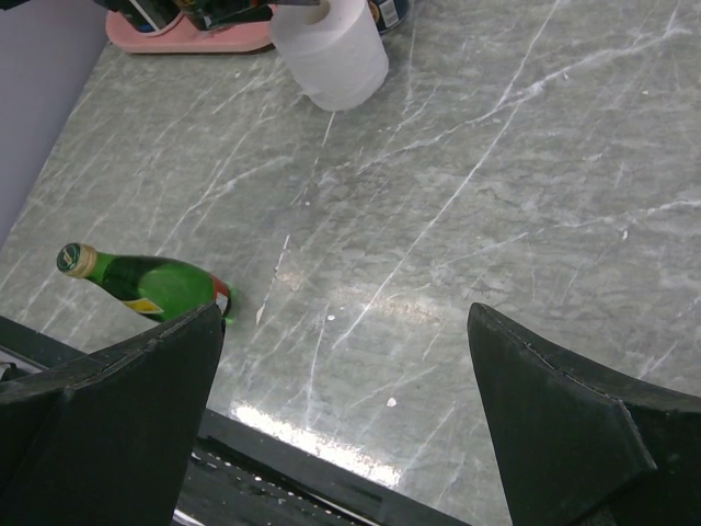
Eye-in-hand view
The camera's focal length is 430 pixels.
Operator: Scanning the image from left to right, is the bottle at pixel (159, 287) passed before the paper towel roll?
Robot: Yes.
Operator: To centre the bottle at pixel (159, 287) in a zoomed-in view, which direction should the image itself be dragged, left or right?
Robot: Right.
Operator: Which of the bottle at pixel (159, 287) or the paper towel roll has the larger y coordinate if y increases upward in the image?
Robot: The paper towel roll.
